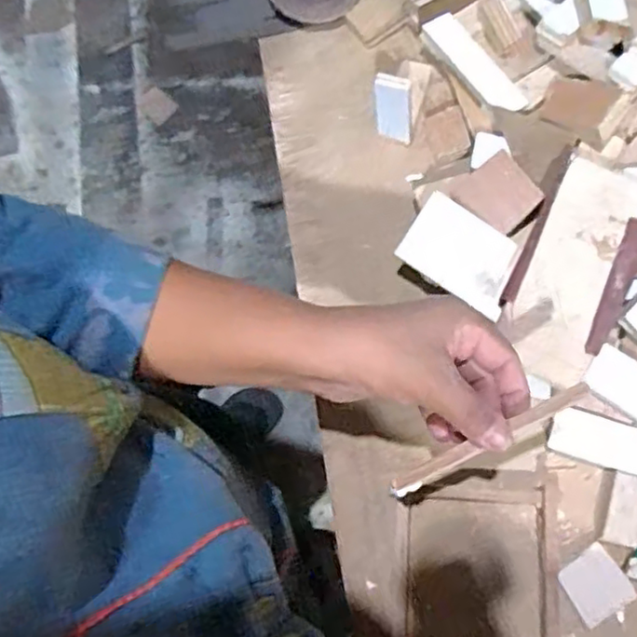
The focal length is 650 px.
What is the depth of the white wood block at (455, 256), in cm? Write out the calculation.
Edge pixels: (398, 245), (500, 314)
True size ≈ 9.0 cm
Size in the image = sqrt((500 - 398)^2 + (314 - 245)^2) = 123 px
Distance from the camera = focal length * true size / size in the image = 650 * 9.0 / 123 = 47.6 cm
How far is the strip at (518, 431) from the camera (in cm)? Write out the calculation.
Edge pixels: (391, 493), (587, 390)
True size ≈ 12.5 cm
Size in the image = sqrt((587 - 391)^2 + (493 - 390)^2) = 221 px
Distance from the camera = focal length * true size / size in the image = 650 * 12.5 / 221 = 36.8 cm
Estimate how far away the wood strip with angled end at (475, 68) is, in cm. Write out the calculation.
Edge pixels: (431, 20), (515, 112)
True size ≈ 9.8 cm
Size in the image = sqrt((515 - 431)^2 + (112 - 20)^2) = 125 px
Distance from the camera = focal length * true size / size in the image = 650 * 9.8 / 125 = 51.0 cm
